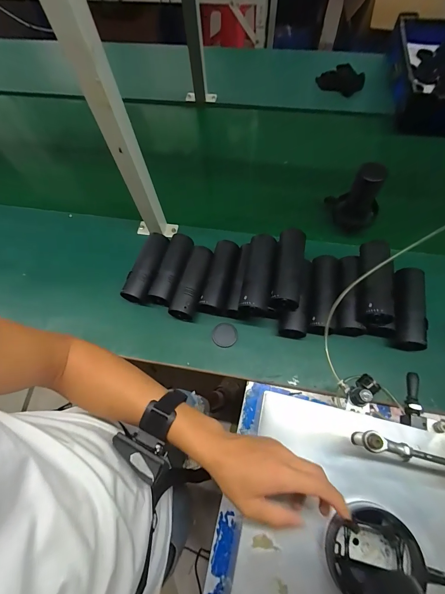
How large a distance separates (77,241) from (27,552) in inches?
25.82

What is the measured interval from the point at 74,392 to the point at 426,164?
42.77 inches

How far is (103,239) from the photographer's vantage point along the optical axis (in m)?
0.71

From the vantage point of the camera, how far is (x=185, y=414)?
0.33 meters

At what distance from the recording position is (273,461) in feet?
0.96

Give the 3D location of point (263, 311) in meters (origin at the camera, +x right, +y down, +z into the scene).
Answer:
(0.081, 0.028, 0.542)

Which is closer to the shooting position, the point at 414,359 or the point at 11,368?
the point at 11,368

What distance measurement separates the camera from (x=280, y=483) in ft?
0.92

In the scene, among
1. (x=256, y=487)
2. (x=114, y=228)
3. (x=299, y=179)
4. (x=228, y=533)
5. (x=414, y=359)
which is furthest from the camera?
(x=299, y=179)

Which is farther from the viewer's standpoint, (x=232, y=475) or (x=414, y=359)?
(x=414, y=359)

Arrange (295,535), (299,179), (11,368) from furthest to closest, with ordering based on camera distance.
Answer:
(299,179)
(295,535)
(11,368)

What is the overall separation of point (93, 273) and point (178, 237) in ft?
0.81

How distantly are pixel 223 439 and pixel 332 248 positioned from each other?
1.735ft

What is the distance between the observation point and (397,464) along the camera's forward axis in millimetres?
359

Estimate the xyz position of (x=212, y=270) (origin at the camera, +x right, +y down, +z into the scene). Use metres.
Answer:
(-0.021, -0.056, 0.595)

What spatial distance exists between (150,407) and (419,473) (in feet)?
1.15

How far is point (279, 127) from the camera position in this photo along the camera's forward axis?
1.06 metres

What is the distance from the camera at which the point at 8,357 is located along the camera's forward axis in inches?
9.61

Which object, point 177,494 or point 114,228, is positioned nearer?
point 177,494

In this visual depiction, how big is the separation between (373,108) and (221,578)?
52.54 inches

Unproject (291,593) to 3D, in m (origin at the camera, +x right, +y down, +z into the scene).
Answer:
(0.078, 0.335, 0.313)

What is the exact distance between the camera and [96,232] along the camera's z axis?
715 mm

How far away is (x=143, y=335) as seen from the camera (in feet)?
2.03
